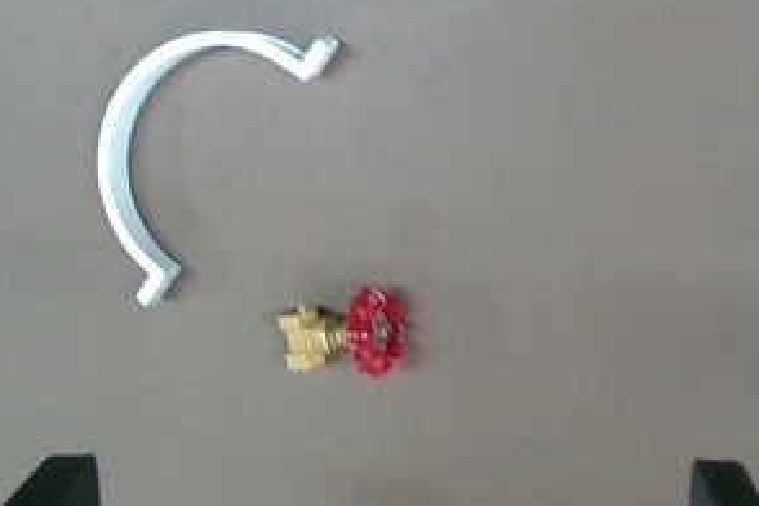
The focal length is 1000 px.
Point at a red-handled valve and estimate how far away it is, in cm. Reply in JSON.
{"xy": [378, 326], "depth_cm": 57.5}
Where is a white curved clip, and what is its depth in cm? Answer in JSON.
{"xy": [303, 63], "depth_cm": 58.4}
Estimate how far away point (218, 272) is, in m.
0.627
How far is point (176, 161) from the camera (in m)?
0.626
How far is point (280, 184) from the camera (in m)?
0.616
